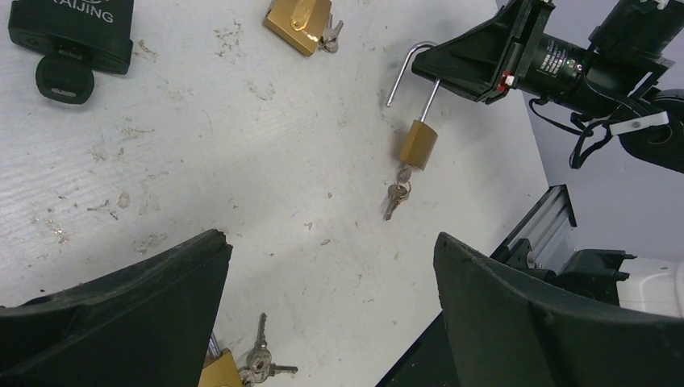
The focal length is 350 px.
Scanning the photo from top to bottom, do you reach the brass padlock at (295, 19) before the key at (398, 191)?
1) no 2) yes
2
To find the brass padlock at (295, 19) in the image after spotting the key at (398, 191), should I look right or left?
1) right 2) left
2
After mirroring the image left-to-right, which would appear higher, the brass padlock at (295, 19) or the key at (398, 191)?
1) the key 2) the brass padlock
2
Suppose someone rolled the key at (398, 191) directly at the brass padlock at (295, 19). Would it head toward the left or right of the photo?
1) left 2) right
1
